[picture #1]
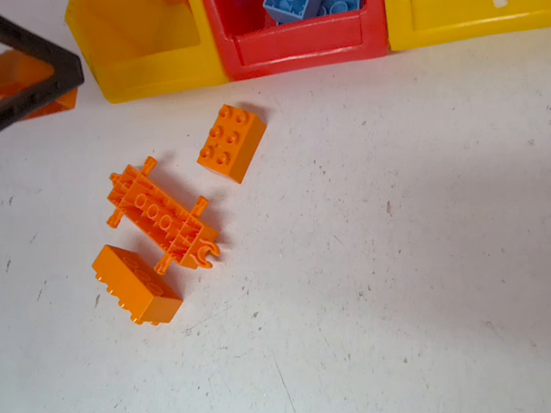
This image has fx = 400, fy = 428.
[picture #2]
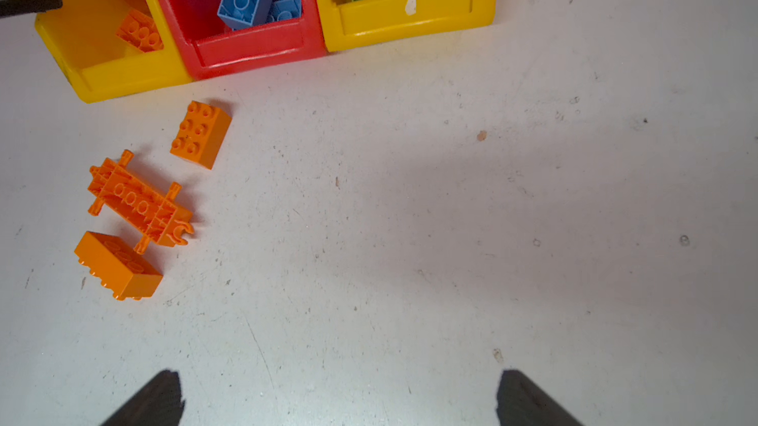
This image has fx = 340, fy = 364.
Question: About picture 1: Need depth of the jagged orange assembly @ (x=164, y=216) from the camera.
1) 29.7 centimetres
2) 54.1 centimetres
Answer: 1

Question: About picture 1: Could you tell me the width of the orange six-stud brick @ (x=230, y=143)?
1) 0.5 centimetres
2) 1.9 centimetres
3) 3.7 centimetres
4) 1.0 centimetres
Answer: 3

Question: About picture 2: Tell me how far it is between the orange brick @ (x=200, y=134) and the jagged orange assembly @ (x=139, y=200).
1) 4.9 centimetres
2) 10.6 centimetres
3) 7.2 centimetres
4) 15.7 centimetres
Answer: 3

